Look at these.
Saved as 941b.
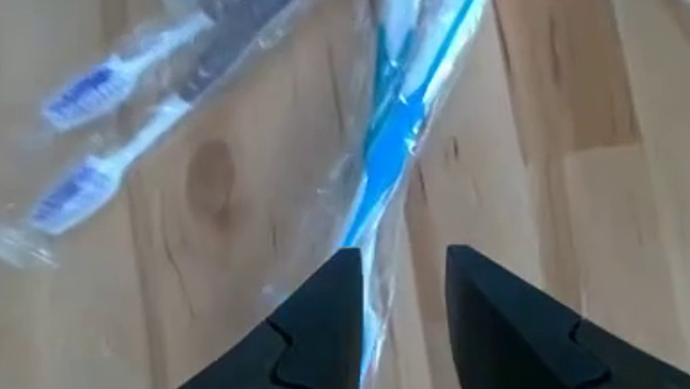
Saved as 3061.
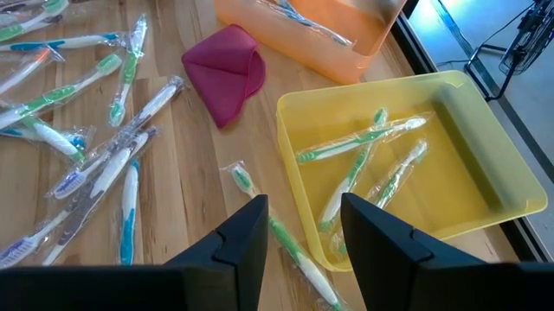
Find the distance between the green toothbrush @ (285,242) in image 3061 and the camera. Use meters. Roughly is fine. 0.29 m
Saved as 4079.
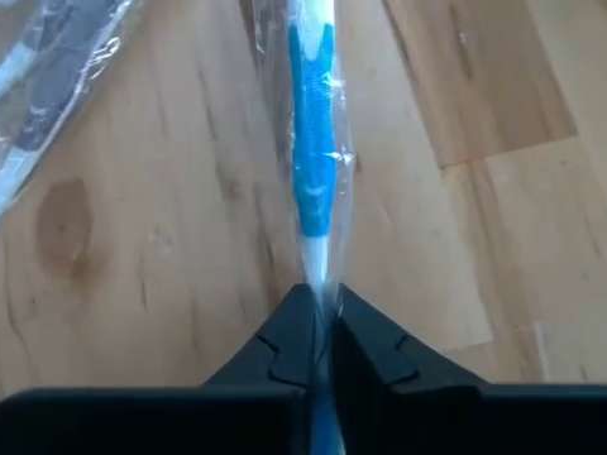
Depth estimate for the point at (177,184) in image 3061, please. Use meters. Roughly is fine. 0.31 m
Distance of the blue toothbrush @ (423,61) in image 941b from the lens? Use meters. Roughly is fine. 0.19 m
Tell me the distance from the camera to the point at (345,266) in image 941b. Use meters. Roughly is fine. 0.09 m
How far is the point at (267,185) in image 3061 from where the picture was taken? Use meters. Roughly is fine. 0.32 m
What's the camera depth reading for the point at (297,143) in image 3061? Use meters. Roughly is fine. 0.35 m
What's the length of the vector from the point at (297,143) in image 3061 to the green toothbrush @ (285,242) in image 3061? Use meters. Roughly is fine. 0.12 m
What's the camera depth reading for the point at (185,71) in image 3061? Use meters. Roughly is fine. 0.38 m
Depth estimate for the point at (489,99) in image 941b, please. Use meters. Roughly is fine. 0.20 m
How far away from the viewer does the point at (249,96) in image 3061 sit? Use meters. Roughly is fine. 0.37 m
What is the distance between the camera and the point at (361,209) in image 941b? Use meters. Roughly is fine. 0.19 m
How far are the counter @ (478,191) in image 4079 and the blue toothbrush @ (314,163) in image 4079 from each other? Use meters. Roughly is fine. 0.05 m
